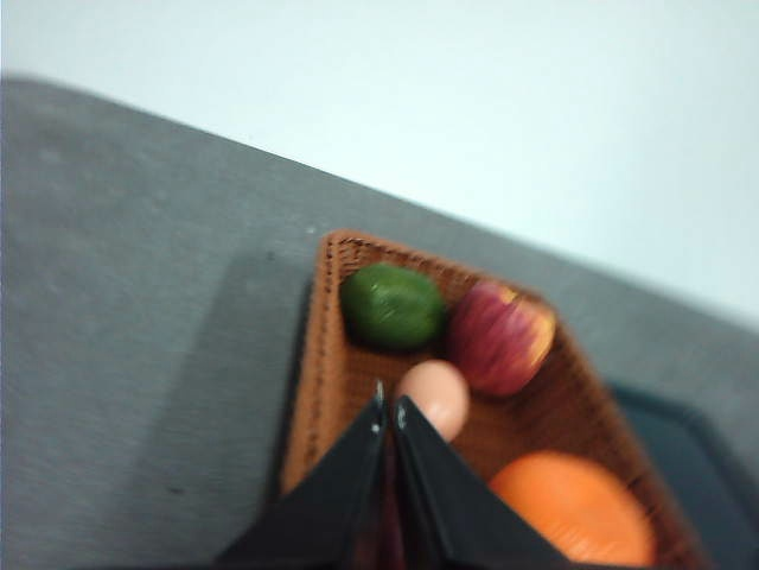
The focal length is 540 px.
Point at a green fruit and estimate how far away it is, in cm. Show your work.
Pixel: (394, 308)
Opposite edges: (393, 266), (393, 348)
Size in the image = 348 − 266 = 82 px
Actual size ≈ 5.7 cm
Depth = focal length × actual size ÷ size in the image = 540 × 5.7 ÷ 82 = 37.5 cm
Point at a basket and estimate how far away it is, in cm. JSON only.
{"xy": [565, 410], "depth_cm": 35.4}
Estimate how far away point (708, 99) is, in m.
0.701
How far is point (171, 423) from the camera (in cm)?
27.9
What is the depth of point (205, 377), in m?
0.316
